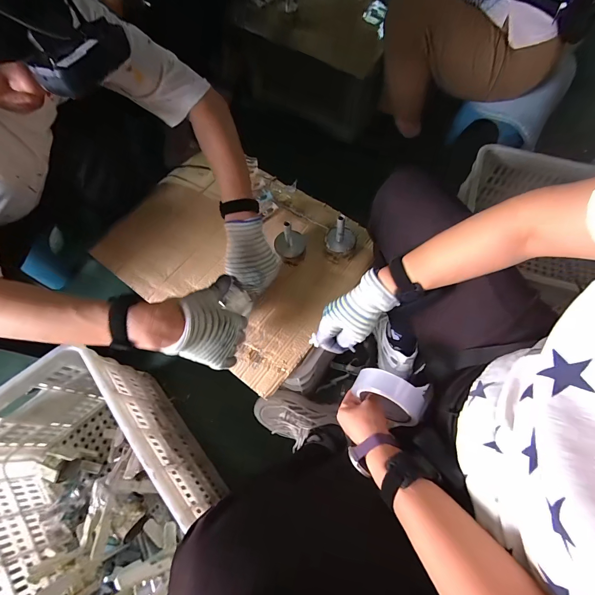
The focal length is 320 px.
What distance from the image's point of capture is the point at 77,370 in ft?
2.232

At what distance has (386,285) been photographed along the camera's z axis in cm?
45.1

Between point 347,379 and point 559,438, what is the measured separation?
0.621 m

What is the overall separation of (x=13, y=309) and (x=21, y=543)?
0.562 metres

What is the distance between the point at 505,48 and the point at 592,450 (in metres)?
1.237

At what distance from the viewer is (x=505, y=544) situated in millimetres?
324

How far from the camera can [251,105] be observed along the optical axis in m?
1.475

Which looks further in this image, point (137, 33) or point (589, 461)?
point (137, 33)

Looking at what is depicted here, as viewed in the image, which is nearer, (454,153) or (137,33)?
(137,33)

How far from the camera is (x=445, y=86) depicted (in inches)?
45.57

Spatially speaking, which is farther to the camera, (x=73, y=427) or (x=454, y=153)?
(x=454, y=153)

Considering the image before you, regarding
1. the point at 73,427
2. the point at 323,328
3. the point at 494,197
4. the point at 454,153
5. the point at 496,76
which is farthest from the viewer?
the point at 454,153

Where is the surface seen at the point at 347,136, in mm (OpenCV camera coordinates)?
(227, -724, 1426)

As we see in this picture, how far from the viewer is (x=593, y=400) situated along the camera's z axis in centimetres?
23.3

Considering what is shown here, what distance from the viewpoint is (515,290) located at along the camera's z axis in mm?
488

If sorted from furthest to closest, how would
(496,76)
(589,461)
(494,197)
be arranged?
(496,76), (494,197), (589,461)

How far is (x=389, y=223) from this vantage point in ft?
1.721

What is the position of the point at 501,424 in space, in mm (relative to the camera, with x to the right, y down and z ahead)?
(219, 137, 341)

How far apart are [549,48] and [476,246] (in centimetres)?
109.0

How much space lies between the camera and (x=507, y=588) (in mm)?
275

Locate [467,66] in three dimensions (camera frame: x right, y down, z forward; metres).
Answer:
(0.613, -0.830, 1.142)

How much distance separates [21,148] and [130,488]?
0.649m

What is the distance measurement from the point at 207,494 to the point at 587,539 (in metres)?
0.636
